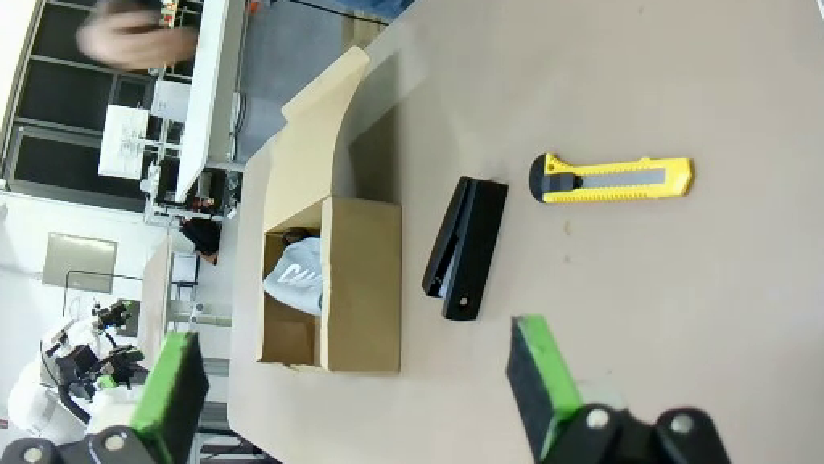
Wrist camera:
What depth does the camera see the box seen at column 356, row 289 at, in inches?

Somewhere near 23.2 in.

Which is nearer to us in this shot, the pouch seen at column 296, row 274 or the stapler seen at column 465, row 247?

It looks like the stapler is nearer.

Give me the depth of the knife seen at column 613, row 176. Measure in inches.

14.2 in, roughly.

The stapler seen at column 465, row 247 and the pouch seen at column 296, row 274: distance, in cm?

Roughly 31.1 cm in a straight line.

